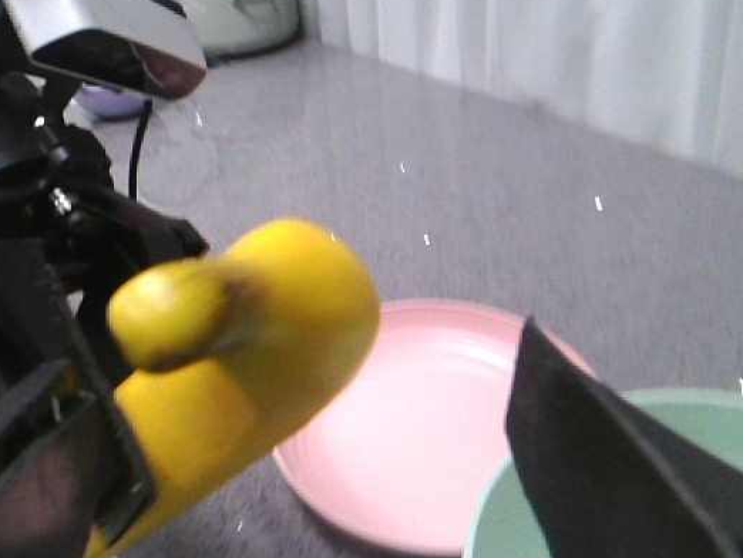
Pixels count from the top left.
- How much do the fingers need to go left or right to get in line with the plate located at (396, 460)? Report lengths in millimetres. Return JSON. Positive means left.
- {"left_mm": -60}
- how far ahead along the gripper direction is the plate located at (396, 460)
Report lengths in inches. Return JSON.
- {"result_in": 9.1}
